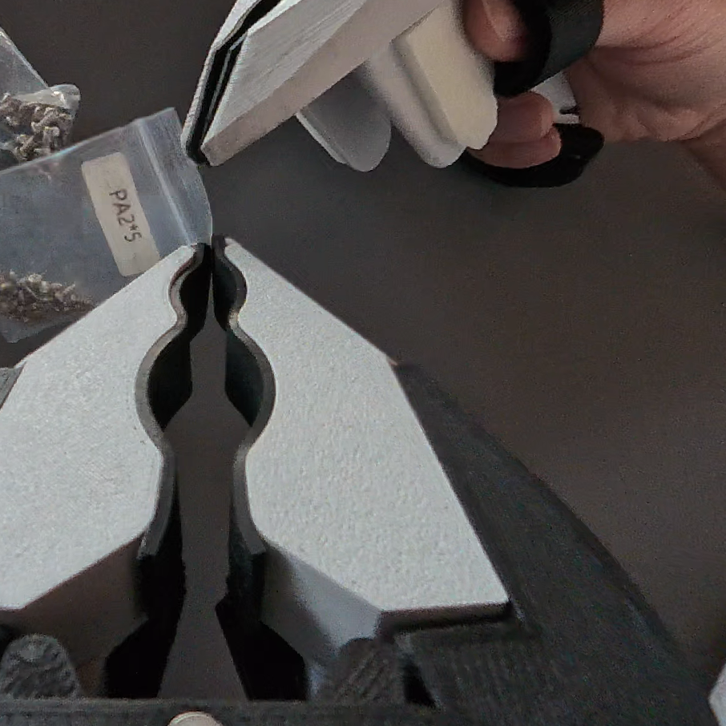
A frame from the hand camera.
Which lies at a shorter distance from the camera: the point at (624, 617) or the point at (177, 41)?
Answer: The point at (624, 617).
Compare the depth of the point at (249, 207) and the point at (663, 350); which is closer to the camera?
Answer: The point at (249, 207).
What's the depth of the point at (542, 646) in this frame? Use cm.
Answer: 6.9 centimeters.
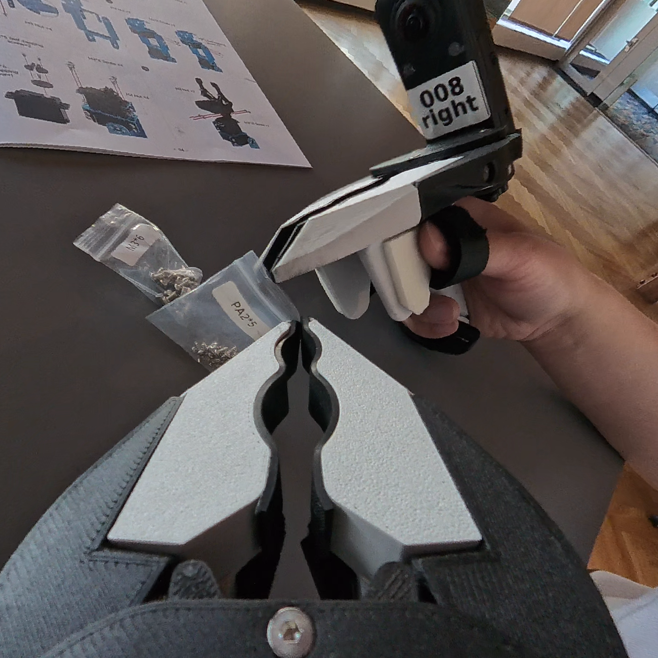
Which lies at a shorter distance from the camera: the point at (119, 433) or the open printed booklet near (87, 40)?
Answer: The point at (119, 433).
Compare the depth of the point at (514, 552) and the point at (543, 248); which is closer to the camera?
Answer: The point at (514, 552).
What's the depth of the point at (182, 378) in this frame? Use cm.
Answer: 17.1 centimeters.
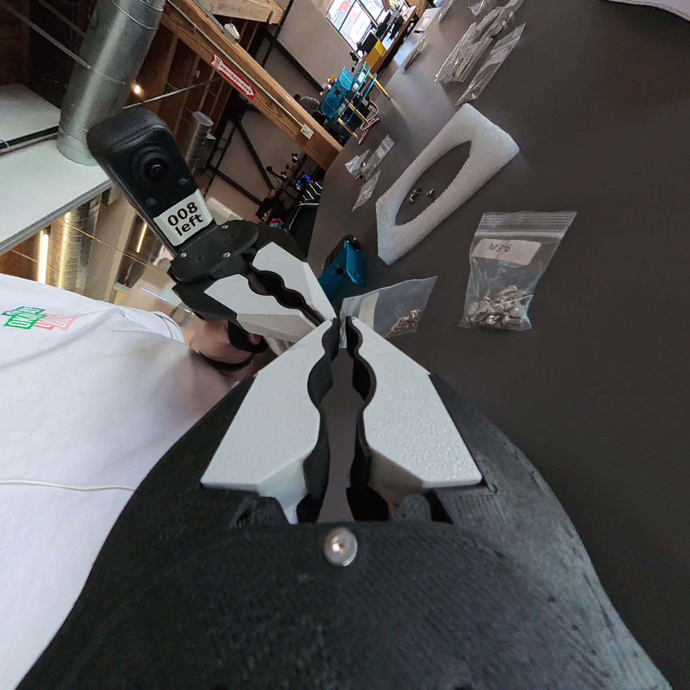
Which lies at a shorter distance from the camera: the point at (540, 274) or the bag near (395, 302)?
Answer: The point at (540, 274).
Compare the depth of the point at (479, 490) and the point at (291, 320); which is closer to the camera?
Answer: The point at (479, 490).
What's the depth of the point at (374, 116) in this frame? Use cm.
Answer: 61.9 centimeters.
